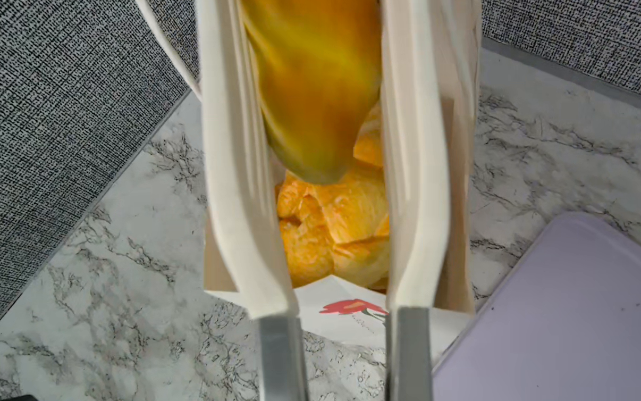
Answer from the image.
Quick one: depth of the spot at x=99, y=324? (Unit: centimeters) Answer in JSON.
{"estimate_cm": 47.5}
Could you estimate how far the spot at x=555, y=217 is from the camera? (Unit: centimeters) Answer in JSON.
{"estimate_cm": 36.7}
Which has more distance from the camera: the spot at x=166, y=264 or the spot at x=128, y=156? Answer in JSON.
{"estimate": "spot at x=128, y=156"}
